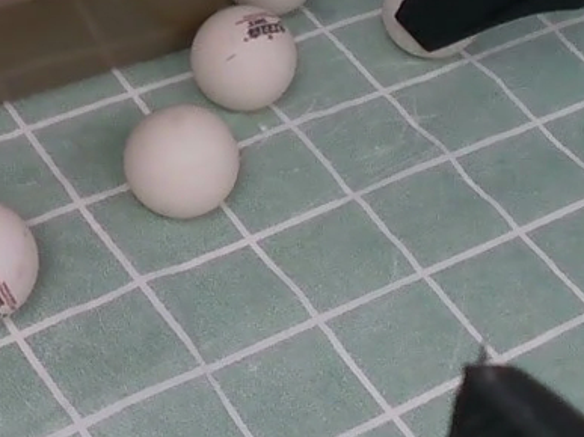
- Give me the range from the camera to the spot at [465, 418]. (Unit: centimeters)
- 11.5 cm
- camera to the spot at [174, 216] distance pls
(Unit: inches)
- 19.0 in
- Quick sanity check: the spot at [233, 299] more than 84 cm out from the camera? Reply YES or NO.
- NO
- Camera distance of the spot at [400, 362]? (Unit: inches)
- 18.7 in
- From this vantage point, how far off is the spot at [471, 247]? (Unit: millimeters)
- 519 mm
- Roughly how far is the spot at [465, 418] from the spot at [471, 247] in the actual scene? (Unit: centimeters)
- 40.7 cm
